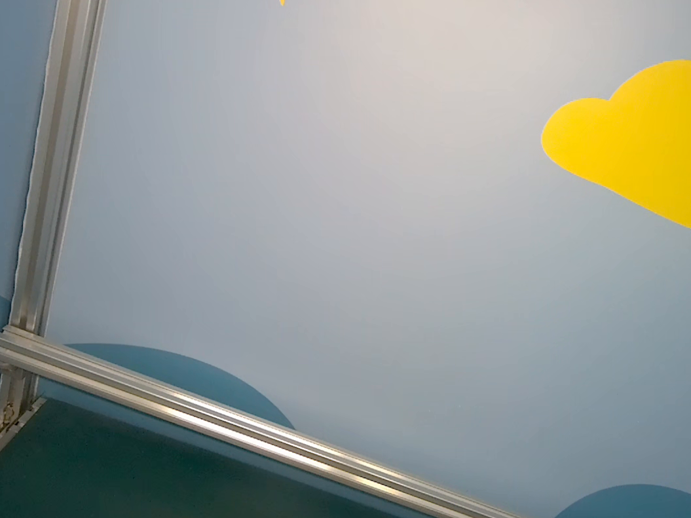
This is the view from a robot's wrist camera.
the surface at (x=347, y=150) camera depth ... 49 centimeters.
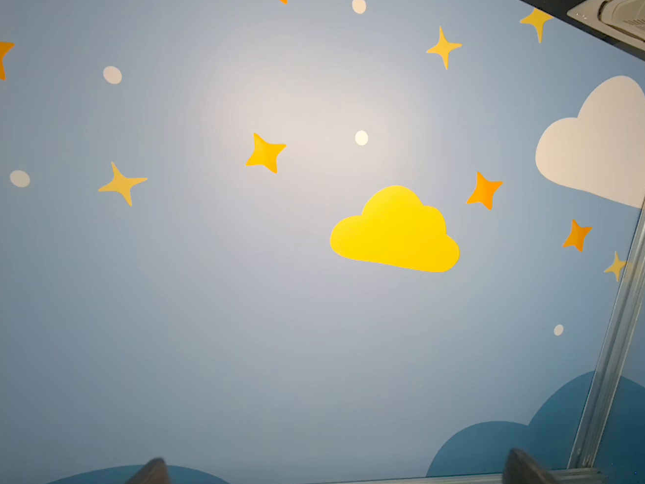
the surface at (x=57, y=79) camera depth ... 45 centimeters.
